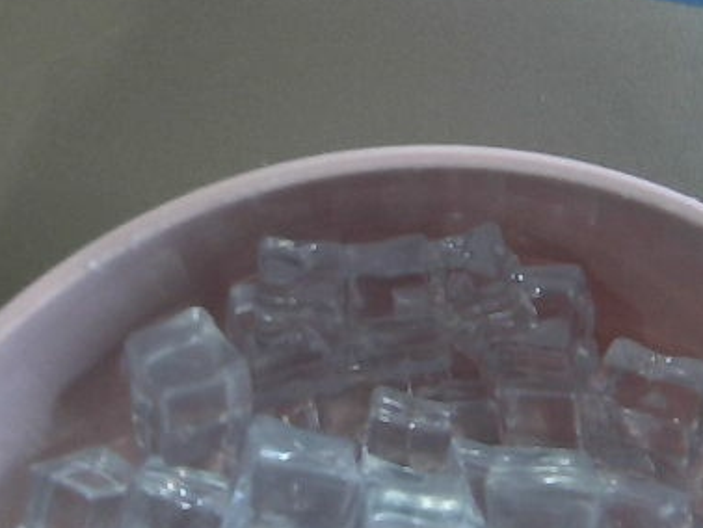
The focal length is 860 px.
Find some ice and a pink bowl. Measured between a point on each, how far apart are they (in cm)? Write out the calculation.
Ice: at (186, 374), depth ≈ 18.4 cm
Pink bowl: at (687, 281), depth ≈ 16.1 cm
Gap in the image plane ≈ 10.0 cm
Depth gap = 18.4 - 16.1 = 2.3 cm
Distance = √(gap in the image plane² + depth gap²) = √(10.0² + 2.3²) = 10.3 cm
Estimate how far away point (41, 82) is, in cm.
22.6
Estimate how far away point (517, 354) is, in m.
0.188
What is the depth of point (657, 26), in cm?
23.4
